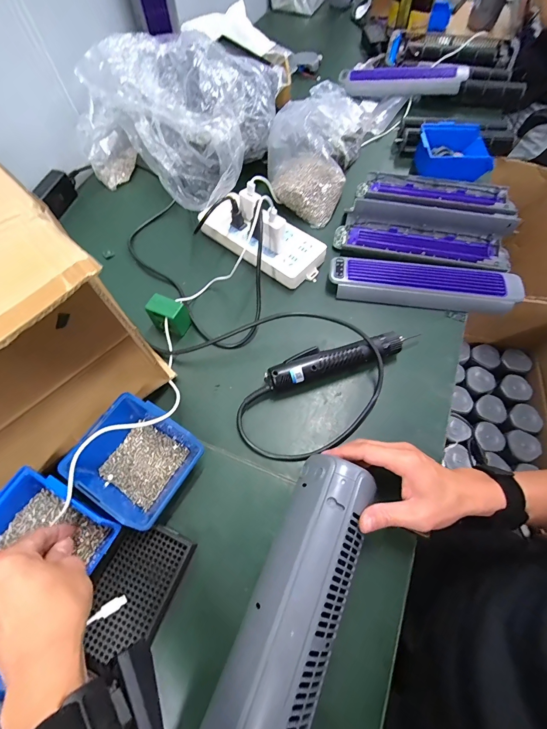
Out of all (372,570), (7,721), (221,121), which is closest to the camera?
(7,721)

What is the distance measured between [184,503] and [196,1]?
6.126 ft

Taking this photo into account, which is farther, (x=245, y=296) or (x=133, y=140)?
(x=133, y=140)

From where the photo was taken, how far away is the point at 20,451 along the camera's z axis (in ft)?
1.47

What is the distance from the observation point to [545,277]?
4.354 ft

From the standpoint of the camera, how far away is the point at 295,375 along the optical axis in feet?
1.43

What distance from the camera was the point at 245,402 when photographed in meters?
0.44

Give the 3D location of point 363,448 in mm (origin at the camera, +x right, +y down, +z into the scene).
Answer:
(98, 92, 353)

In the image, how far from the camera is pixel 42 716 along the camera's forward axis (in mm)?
204

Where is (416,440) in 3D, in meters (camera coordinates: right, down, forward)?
(0.193, 0.102, 0.436)

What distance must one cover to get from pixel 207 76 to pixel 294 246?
0.929ft

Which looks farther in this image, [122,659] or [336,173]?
[336,173]

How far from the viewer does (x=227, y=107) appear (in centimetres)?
51.2

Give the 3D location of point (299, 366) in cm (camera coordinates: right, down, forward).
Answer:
(3.5, 0.3, 43.4)

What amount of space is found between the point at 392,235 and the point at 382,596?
1.810 ft

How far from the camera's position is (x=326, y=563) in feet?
0.97

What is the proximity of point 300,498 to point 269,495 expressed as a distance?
6.5 cm

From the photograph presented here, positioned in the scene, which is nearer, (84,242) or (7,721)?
(7,721)

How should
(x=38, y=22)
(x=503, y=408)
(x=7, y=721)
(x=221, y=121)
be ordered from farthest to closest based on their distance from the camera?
(x=38, y=22), (x=503, y=408), (x=221, y=121), (x=7, y=721)

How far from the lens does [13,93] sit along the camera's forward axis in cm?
64.8

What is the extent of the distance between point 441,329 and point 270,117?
0.52m

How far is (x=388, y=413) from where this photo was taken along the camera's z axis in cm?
45.2

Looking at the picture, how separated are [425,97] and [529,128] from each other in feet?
1.68
